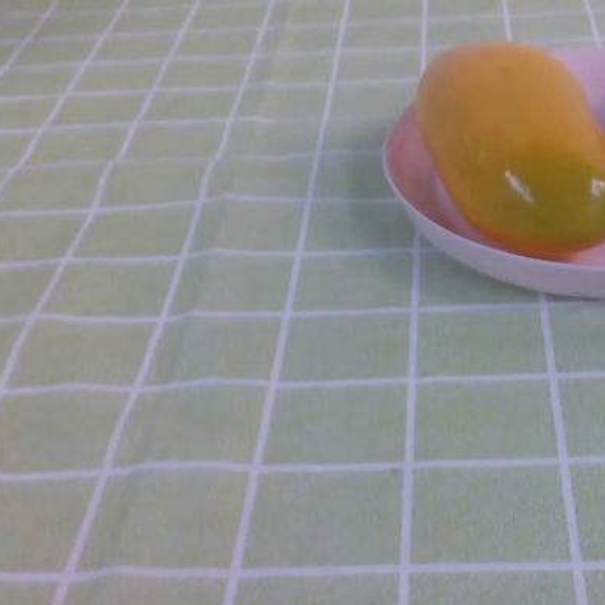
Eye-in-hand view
After flipping this image so left swaps with right, is the mango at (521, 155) on the left or right?
=> Left
To get rid of the mango with a single half-width crop, which side should I cut away, left or right?
=> Right
